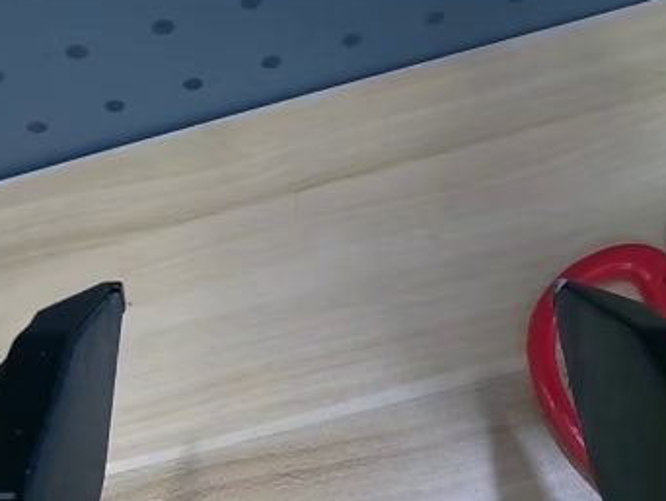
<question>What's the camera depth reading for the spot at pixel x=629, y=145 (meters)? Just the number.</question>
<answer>0.226</answer>
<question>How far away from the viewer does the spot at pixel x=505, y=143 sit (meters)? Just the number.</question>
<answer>0.237</answer>
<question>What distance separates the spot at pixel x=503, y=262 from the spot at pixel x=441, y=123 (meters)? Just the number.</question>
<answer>0.052</answer>
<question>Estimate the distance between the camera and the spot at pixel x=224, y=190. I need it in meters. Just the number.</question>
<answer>0.248</answer>
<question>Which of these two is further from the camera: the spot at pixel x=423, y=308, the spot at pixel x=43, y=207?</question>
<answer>spot at pixel x=43, y=207</answer>
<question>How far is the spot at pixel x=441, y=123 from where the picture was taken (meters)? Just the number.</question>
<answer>0.245</answer>
